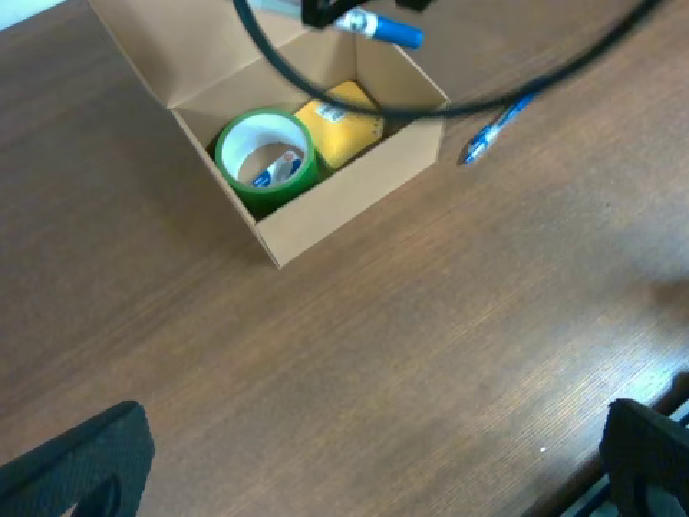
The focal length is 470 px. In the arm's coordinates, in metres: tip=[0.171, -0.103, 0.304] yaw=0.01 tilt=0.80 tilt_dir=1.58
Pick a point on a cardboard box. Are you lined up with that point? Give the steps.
Cardboard box: at (198, 63)
Spot straight below the gripper: (379, 426)
Offset right in the picture ≈ -0.154 m
Offset up in the picture ≈ 0.284 m
Picture right, in the arm's axes = (cos(yaw), sin(yaw)) = (cos(0.01), sin(0.01)) = (1.000, 0.010)
Picture up, in the arm's axes = (-sin(yaw), cos(yaw)) = (-0.010, 1.000)
Move = offset right × picture right + offset up × picture up = -0.154 × (1.000, 0.010) + 0.284 × (-0.010, 1.000) = (-0.157, 0.282) m
New position = tip + move = (0.171, -0.103) + (-0.157, 0.282) = (0.014, 0.179) m
Length of the move = √((-0.157)² + 0.282²) = 0.323 m
Lined up (within 0.02 m)? 0.323 ≥ 0.02, so no
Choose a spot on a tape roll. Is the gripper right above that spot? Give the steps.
Tape roll: at (261, 128)
Spot straight below the gripper: (379, 426)
Offset right in the picture ≈ -0.117 m
Offset up in the picture ≈ 0.272 m
Picture right, in the arm's axes = (cos(yaw), sin(yaw)) = (cos(0.01), sin(0.01)) = (1.000, 0.010)
Picture up, in the arm's axes = (-sin(yaw), cos(yaw)) = (-0.010, 1.000)
Move = offset right × picture right + offset up × picture up = -0.117 × (1.000, 0.010) + 0.272 × (-0.010, 1.000) = (-0.120, 0.271) m
New position = tip + move = (0.171, -0.103) + (-0.120, 0.271) = (0.051, 0.168) m
Length of the move = √((-0.120)² + 0.271²) = 0.296 m
Lined up (within 0.02 m)? 0.296 ≥ 0.02, so no
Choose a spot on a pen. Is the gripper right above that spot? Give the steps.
Pen: at (478, 144)
Spot straight below the gripper: (379, 426)
Offset right in the picture ≈ 0.099 m
Offset up in the picture ≈ 0.272 m
Picture right, in the arm's axes = (cos(yaw), sin(yaw)) = (cos(0.01), sin(0.01)) = (1.000, 0.010)
Picture up, in the arm's axes = (-sin(yaw), cos(yaw)) = (-0.010, 1.000)
Move = offset right × picture right + offset up × picture up = 0.099 × (1.000, 0.010) + 0.272 × (-0.010, 1.000) = (0.096, 0.273) m
New position = tip + move = (0.171, -0.103) + (0.096, 0.273) = (0.267, 0.170) m
Length of the move = √(0.096² + 0.273²) = 0.289 m
Lined up (within 0.02 m)? 0.289 ≥ 0.02, so no
